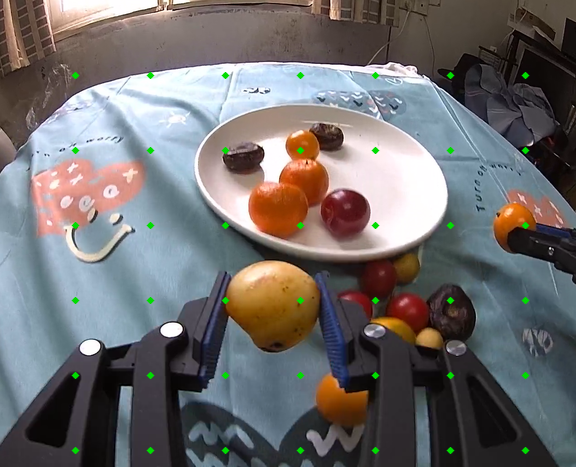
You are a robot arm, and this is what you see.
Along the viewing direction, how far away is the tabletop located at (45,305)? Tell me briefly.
15.5cm.

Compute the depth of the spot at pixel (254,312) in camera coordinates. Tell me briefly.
Maybe 9.8cm.

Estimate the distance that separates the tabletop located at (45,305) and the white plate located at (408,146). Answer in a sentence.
My estimate is 40.9cm.

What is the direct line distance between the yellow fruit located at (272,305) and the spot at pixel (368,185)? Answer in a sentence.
It comes to 22.1cm.

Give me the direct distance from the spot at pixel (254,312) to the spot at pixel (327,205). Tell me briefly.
Around 13.8cm.

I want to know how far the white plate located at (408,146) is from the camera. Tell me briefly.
Roughly 30.8cm from the viewpoint.

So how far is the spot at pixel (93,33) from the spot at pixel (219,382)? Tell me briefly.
Close to 117.0cm.

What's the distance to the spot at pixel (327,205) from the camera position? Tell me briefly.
Somewhere near 21.9cm.

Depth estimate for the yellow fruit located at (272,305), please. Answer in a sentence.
It's roughly 9.9cm from the lens.

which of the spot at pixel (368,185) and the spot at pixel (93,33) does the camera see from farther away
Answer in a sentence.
It would be the spot at pixel (93,33).

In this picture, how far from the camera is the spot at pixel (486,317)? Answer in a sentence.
I'd estimate 18.8cm.

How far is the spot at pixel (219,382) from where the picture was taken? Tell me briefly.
About 15.5cm.

